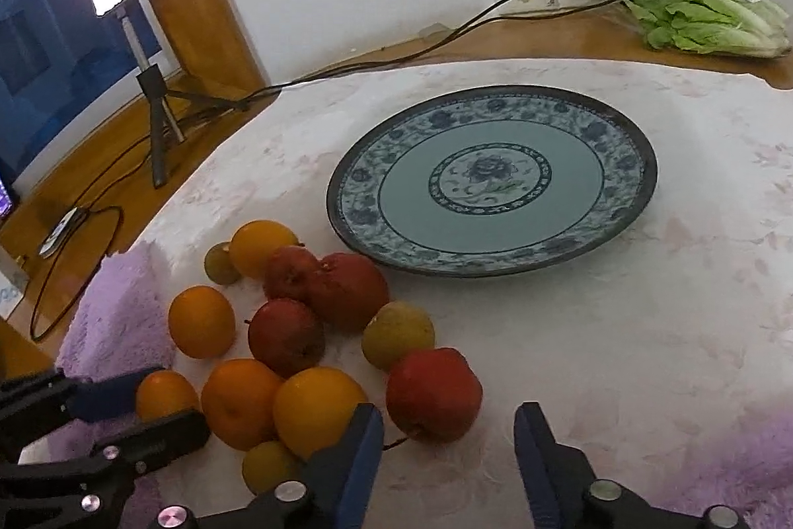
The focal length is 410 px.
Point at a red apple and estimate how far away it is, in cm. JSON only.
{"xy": [433, 389], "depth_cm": 11.9}
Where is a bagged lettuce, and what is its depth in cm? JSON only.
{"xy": [693, 15], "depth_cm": 29.2}
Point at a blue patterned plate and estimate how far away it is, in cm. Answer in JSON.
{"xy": [495, 180], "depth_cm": 21.1}
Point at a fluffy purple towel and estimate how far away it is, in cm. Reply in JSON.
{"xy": [117, 332], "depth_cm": 18.5}
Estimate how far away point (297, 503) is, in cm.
7.1
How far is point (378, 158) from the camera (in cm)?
23.9
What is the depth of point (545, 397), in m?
0.139
